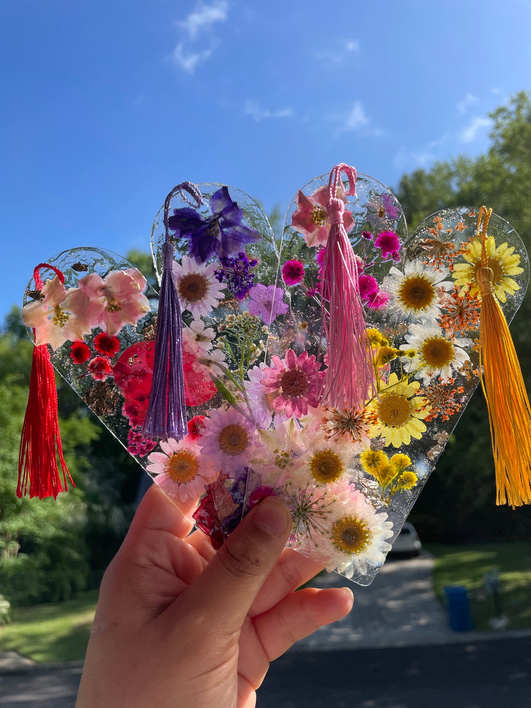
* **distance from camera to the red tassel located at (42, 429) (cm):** 29.0
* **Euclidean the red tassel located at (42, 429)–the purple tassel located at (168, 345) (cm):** 7.6
